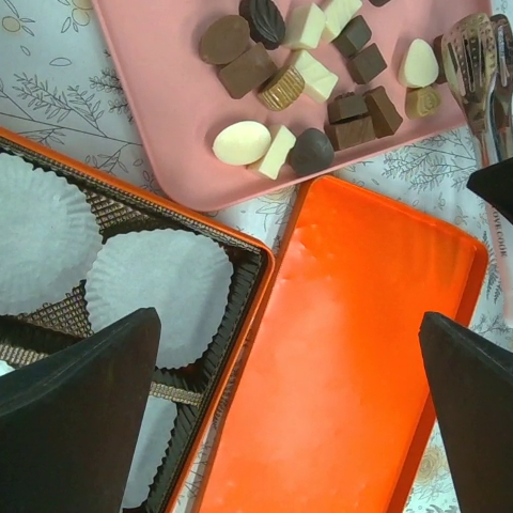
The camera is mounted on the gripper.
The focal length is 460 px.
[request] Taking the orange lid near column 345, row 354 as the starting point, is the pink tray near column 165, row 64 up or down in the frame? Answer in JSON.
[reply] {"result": "up"}
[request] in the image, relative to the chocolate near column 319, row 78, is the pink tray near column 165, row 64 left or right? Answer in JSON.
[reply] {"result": "left"}
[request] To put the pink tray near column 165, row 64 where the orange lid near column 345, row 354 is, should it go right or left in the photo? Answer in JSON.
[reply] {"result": "right"}
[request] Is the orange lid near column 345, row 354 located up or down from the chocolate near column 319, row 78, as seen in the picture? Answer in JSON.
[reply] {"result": "down"}
